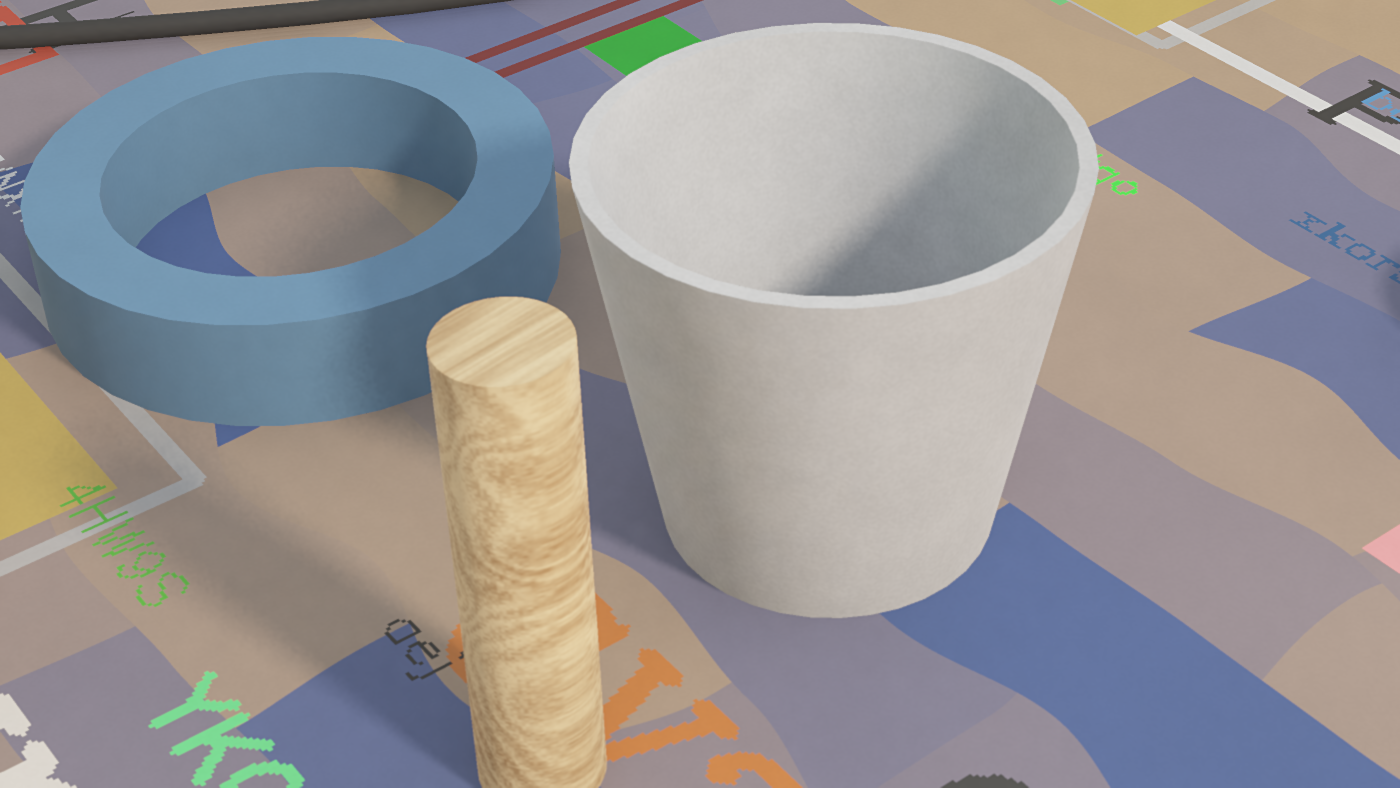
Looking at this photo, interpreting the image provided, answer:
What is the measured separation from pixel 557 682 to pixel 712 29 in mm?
249

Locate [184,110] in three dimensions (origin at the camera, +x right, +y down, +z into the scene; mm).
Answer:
(-110, -60, 494)

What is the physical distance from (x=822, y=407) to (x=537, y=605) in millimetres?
55

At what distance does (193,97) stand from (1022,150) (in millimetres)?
191

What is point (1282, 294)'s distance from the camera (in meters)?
0.47

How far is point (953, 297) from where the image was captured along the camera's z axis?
34.6cm

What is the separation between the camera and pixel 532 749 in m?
0.36

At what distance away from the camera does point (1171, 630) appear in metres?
0.40

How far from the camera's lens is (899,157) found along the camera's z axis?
1.362ft

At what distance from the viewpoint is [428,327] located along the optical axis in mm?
442

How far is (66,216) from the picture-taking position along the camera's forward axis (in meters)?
0.46

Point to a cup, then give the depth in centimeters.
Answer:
(831, 393), 35.7 centimeters

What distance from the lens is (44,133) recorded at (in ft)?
1.74

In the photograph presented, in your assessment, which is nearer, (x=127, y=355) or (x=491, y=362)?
(x=491, y=362)

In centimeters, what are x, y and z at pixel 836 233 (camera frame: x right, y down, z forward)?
(2.5, -2.9, 42.5)

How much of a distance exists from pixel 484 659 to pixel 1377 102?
0.28 metres

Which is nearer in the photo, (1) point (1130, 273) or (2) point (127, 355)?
(2) point (127, 355)

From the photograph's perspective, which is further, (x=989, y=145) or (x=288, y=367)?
(x=288, y=367)
